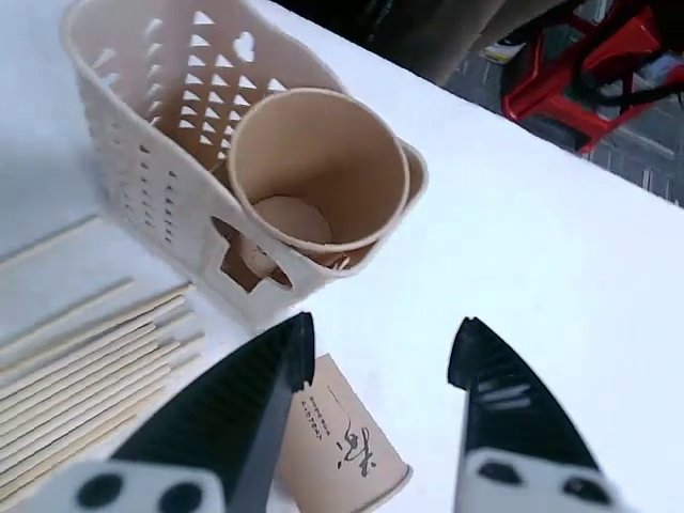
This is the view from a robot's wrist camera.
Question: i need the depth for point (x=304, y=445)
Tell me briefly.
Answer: Somewhere near 25.5 cm.

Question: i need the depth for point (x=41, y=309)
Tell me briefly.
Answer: Somewhere near 29.3 cm.

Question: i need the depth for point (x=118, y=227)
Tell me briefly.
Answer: Somewhere near 31.5 cm.

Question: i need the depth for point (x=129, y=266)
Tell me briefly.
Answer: Somewhere near 31.1 cm.

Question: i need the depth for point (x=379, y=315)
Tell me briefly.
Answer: Somewhere near 34.9 cm.

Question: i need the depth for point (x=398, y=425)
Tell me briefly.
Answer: Somewhere near 33.5 cm.

